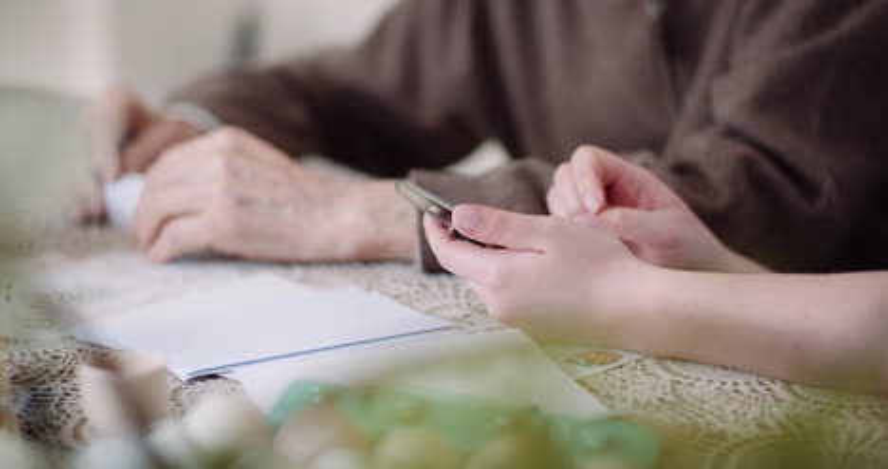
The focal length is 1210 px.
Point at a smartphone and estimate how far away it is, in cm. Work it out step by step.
Pixel: (433, 207)
Opposite edges: (399, 181), (486, 245)
Apparent size = sqrt((486 - 399)**2 + (245 - 181)**2) = 108 px
Actual size ~ 8.0 cm
Distance = focal length * actual size / apparent size = 1210 * 8.0 / 108 = 89.6 cm
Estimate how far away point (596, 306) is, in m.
0.860
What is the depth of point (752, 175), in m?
1.096
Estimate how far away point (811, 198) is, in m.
1.113
